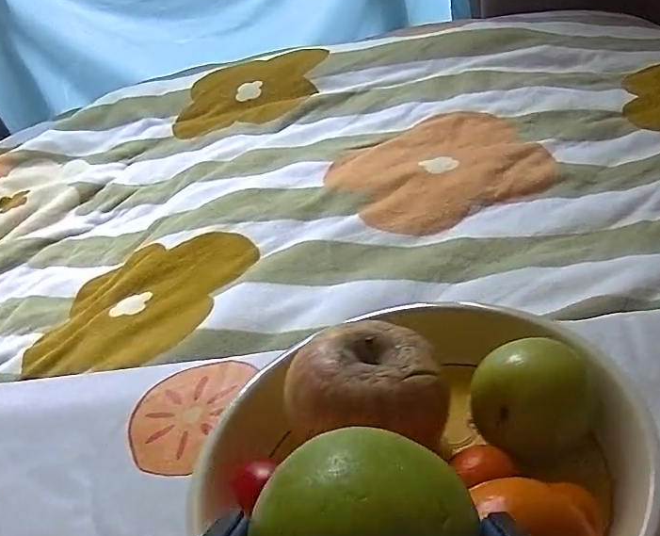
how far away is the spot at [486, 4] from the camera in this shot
4.6 ft
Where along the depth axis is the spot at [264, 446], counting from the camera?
1.1 ft
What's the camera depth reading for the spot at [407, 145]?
3.1 ft
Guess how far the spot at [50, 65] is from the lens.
5.4 ft
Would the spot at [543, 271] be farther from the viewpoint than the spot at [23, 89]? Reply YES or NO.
NO
